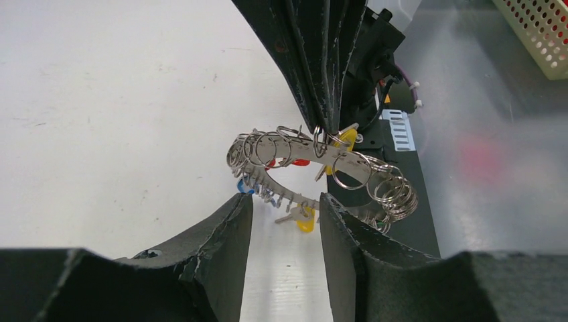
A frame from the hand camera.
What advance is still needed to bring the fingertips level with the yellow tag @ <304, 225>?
About 3 in, forward only.

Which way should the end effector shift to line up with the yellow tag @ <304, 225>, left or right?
Going by the photo, right.

